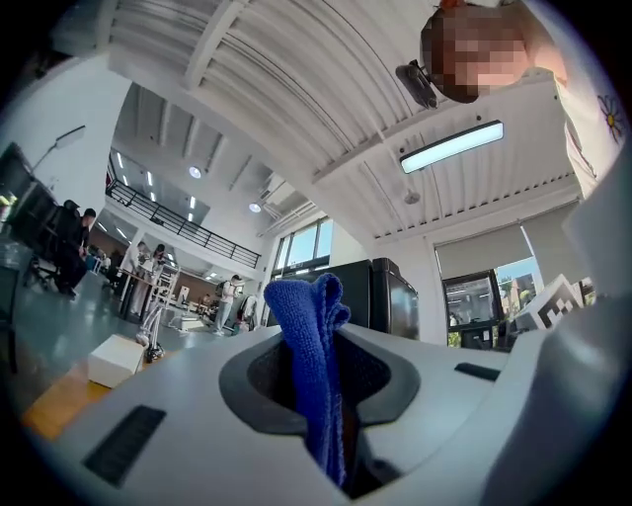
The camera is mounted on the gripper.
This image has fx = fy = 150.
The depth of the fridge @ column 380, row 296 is 252 millimeters.
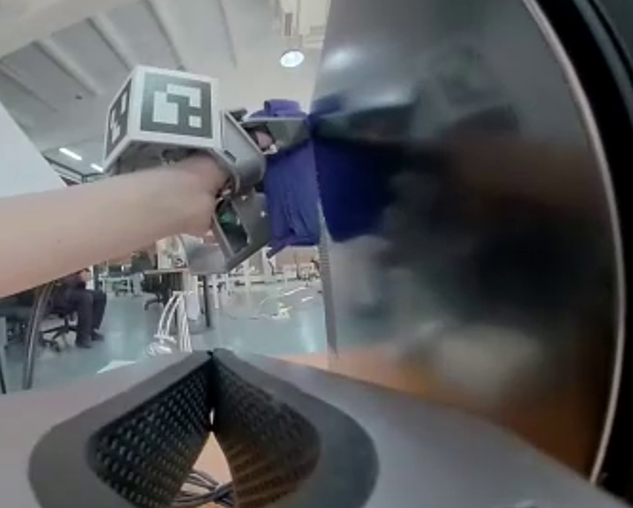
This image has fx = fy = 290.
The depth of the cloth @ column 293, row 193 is 291 millimeters.
